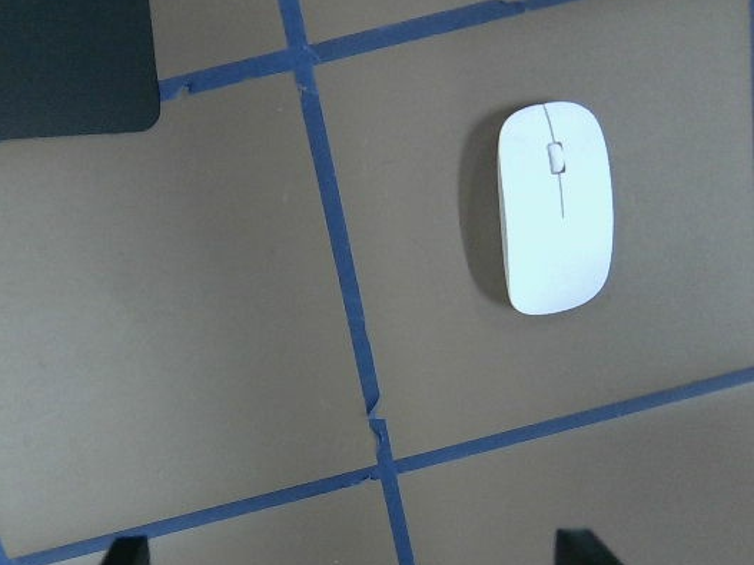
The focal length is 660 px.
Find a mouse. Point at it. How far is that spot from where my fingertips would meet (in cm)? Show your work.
Where the fingertips would meet: pixel (349, 551), depth ~ 16.0 cm
Mouse: pixel (551, 150), depth ~ 33.4 cm
Forward = object depth - fingertip depth = 33.4 - 16.0 = 17.4 cm
Right of the fingertips ~ 11.4 cm
Down from the fingertips ~ -13.7 cm
Total distance = sqrt(forward**2 + right**2 + down**2) = sqrt(17.4**2 + 11.4**2 + (-13.7)**2) = 24.9 cm
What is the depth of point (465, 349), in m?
0.384
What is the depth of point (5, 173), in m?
0.334
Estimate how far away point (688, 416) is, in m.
0.410
